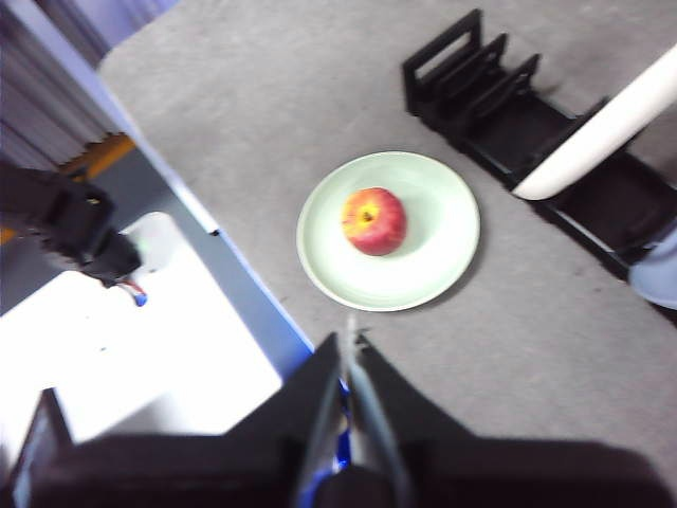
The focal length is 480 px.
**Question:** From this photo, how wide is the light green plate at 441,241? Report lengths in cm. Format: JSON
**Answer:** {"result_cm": 20.1}

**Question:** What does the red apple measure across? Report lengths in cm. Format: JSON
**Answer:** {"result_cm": 6.8}

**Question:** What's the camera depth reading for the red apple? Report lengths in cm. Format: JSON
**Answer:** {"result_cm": 49.2}

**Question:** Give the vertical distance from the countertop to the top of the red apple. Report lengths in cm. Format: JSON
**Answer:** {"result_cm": 6.5}

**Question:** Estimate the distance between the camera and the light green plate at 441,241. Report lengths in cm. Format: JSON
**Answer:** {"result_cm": 52.8}

